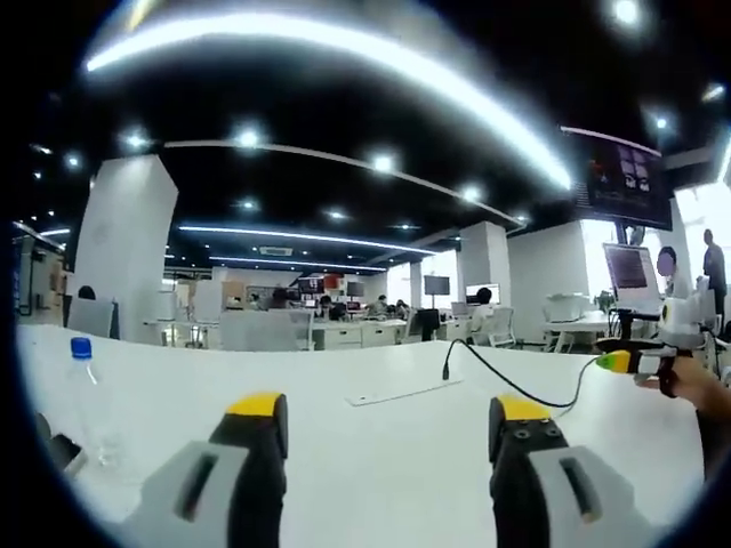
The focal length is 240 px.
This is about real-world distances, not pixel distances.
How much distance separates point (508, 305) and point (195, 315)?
4.943m

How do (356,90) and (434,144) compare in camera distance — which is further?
(434,144)

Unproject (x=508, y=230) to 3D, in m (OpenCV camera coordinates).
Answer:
(2.895, -1.185, 4.927)

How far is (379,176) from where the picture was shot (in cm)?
342.1

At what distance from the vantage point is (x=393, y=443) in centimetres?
28.8

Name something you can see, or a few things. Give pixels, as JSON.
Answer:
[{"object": "water bottle", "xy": [82, 383]}]

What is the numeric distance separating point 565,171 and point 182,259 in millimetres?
8263

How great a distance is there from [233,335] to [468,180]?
3636 millimetres

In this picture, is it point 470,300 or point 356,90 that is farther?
point 470,300

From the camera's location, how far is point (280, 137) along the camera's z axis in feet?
7.723

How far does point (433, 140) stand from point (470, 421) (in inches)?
117.59

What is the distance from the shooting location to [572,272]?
3.904 m

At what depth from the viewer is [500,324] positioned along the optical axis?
122.24 inches

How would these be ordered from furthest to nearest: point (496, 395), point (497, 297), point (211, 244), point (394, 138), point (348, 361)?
1. point (211, 244)
2. point (497, 297)
3. point (394, 138)
4. point (348, 361)
5. point (496, 395)

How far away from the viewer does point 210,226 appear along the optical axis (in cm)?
426.4

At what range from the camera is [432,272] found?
6433mm

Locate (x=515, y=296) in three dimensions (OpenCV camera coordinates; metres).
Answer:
(3.235, 0.353, 5.249)

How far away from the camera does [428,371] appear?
665 millimetres
